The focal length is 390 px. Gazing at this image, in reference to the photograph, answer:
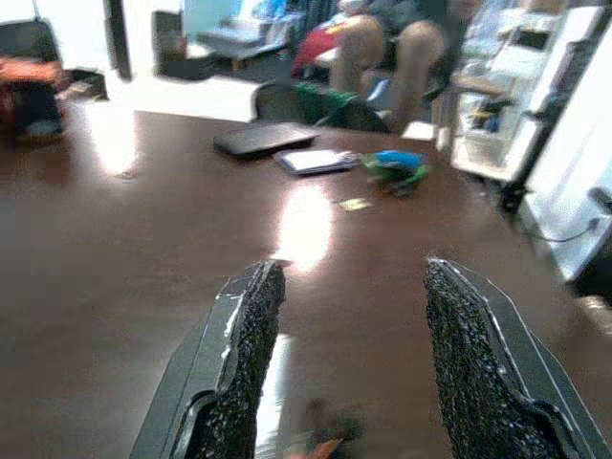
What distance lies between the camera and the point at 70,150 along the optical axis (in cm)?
52.7

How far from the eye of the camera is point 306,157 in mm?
591

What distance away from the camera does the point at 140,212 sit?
42.2 centimetres

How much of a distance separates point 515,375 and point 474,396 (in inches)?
0.45

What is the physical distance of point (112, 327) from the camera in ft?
0.939

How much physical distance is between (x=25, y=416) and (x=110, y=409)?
44 millimetres

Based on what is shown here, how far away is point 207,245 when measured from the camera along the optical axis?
38.7 cm

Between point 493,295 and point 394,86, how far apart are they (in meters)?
1.078

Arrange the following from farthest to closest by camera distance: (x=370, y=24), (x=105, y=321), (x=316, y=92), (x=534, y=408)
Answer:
1. (x=370, y=24)
2. (x=316, y=92)
3. (x=105, y=321)
4. (x=534, y=408)

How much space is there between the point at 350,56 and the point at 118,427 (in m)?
1.036

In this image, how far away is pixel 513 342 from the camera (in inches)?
2.82

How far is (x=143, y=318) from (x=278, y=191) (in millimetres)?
252

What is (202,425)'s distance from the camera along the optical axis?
0.207 ft

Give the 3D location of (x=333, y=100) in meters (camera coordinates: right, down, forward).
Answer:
(0.058, -0.289, 0.868)

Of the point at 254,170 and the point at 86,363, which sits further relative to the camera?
the point at 254,170

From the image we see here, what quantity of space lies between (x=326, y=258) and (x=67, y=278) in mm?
226

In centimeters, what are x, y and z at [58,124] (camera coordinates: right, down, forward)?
(-34.3, -14.9, 54.5)

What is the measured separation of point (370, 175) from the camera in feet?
1.907

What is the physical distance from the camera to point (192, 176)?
1.675ft

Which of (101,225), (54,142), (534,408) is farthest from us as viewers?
(54,142)

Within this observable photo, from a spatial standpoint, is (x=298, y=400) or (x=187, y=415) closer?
(x=187, y=415)

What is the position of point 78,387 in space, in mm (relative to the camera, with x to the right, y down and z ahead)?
(-140, 96, 244)

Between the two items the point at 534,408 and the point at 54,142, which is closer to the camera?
the point at 534,408
